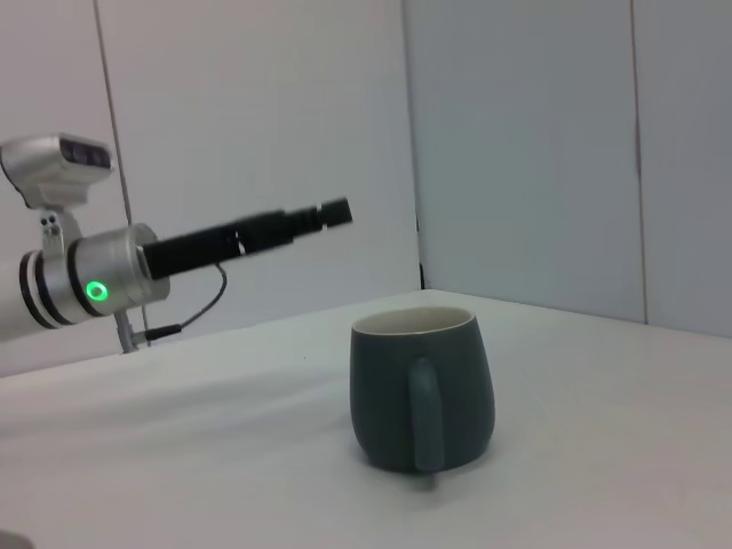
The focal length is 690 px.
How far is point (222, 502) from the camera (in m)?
0.420
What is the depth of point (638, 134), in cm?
69.7
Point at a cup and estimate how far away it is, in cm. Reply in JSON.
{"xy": [422, 388], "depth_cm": 41.5}
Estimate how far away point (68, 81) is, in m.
0.807
